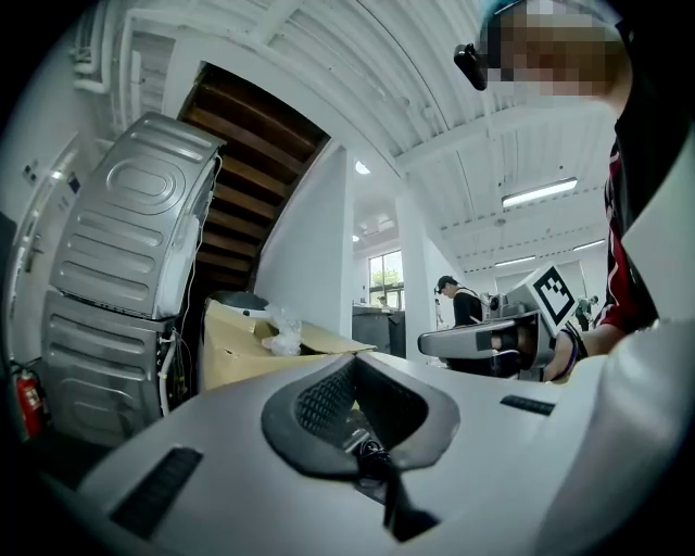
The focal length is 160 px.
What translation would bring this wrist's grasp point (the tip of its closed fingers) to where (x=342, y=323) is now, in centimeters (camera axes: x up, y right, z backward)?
(-20.9, -4.2, -77.8)

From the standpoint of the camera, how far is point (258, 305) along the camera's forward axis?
121.7 centimetres

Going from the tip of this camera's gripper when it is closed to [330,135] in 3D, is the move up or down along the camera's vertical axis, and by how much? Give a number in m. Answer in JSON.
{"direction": "up", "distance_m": 1.269}

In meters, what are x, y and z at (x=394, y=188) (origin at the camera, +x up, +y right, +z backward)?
(1.020, 0.534, -1.739)

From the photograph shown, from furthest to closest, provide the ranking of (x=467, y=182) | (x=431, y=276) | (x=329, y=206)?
(x=467, y=182), (x=431, y=276), (x=329, y=206)

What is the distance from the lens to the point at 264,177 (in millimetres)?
1376

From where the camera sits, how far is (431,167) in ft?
5.483

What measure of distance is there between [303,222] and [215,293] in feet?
3.255

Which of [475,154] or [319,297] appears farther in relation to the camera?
[475,154]

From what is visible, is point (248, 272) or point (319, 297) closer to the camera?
point (319, 297)

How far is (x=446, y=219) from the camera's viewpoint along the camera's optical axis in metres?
2.655

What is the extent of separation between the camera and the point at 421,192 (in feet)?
6.850

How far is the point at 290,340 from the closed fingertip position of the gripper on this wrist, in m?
0.513

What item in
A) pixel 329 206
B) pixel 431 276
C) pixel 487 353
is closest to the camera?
pixel 487 353

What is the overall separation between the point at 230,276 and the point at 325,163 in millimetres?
1858

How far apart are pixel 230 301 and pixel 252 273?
1.073 meters

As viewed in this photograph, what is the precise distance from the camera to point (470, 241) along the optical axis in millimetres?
3303

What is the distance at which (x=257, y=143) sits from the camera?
110.8cm

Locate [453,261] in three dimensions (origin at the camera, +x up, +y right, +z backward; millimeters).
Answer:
(387, 2738, -3865)

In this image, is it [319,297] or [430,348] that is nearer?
[430,348]

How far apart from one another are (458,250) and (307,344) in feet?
14.730

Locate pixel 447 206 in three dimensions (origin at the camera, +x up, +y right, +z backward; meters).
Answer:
(1.124, 1.610, -2.314)

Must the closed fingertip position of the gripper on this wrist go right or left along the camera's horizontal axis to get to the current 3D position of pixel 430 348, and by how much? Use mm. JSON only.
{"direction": "right", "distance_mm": 83}

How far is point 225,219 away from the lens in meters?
1.472

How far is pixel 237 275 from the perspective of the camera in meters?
2.022

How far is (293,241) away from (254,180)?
2.334 feet

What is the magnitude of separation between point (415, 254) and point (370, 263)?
286.5cm
